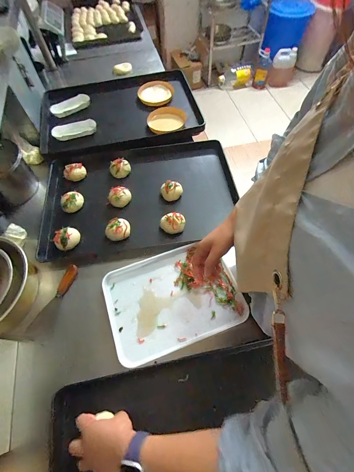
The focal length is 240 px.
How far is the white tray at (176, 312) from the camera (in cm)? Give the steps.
Edge pixels: (109, 325), (231, 273)
Actual size: about 33.6 cm
Apparent size = sqrt((231 - 109)^2 + (325 - 273)^2) = 133 px
Distance from the camera = focal length * actual size / apparent size = 240 * 33.6 / 133 = 60.6 cm
